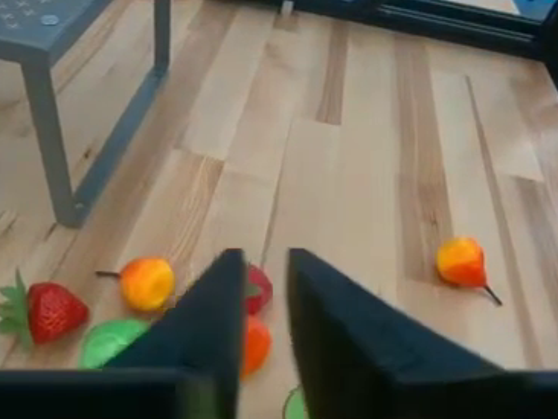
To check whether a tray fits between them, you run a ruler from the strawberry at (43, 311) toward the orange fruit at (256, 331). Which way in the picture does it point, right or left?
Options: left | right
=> right
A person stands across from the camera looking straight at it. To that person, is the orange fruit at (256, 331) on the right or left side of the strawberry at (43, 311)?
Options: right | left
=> left
